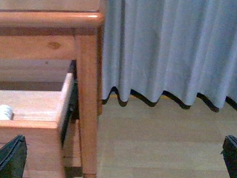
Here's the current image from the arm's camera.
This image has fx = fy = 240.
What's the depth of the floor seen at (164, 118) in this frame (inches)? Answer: 39.1 in
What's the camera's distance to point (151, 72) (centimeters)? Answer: 100.3 cm
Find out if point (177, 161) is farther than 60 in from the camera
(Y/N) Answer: N
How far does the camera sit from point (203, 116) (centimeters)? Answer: 100.5 cm
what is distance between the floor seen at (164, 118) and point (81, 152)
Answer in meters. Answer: 0.486 m
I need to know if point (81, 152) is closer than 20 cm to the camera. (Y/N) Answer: N
